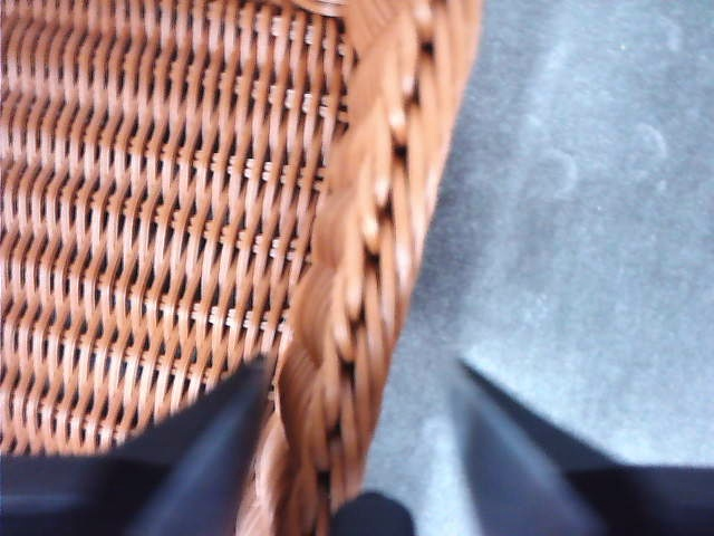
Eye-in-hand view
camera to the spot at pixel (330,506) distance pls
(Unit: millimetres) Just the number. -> 101
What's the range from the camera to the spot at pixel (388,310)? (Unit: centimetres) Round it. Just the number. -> 10
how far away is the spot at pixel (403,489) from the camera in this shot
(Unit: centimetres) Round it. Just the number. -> 16
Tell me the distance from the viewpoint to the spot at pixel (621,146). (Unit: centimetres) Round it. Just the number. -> 14
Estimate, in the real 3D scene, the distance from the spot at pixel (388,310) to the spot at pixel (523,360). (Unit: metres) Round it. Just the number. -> 0.07
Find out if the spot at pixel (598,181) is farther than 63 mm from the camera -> yes
